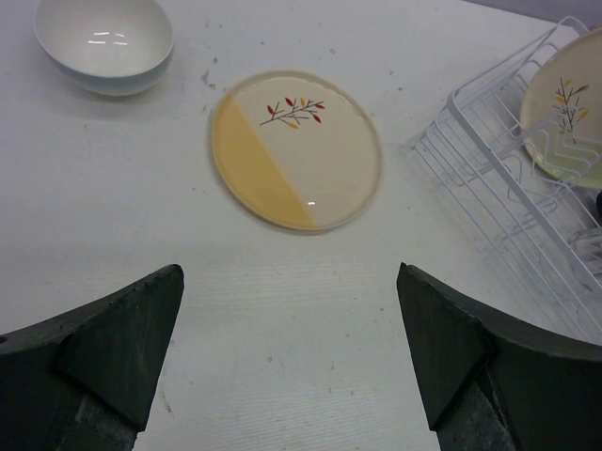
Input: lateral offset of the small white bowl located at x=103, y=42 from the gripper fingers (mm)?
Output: 205 mm left
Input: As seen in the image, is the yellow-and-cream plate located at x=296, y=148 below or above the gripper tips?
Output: above
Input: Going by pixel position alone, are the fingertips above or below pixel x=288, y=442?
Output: above
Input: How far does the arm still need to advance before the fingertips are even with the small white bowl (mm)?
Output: ~325 mm
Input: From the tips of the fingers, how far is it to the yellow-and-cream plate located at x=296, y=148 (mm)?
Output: ~302 mm
